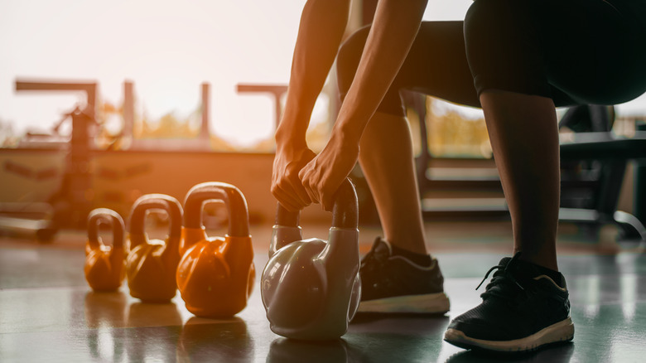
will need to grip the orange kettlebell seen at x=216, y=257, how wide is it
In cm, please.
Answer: 14 centimeters
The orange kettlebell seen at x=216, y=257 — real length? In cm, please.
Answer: 27 centimeters
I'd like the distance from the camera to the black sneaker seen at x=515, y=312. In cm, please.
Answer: 152 centimeters
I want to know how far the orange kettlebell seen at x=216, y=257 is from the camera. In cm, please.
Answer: 175 centimeters
